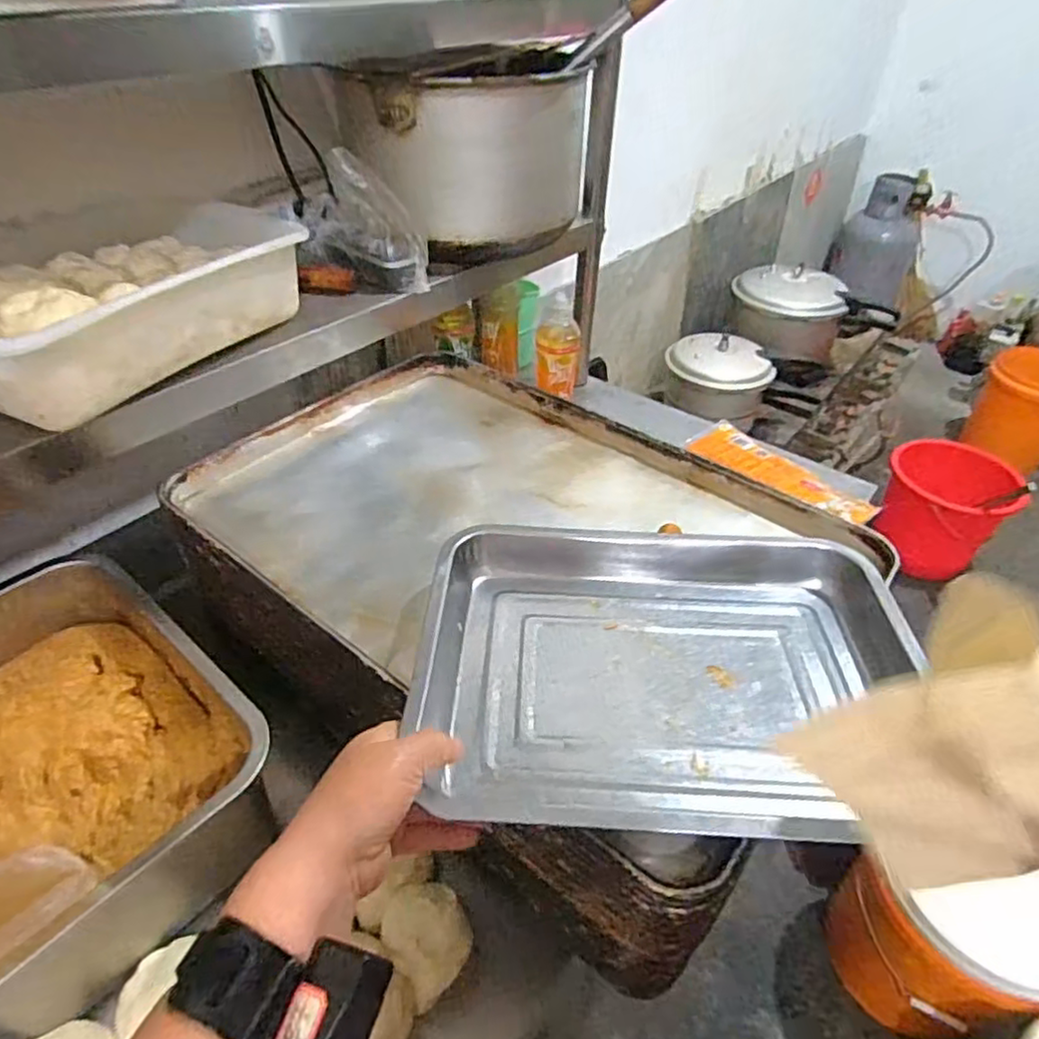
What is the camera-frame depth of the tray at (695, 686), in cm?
47.1
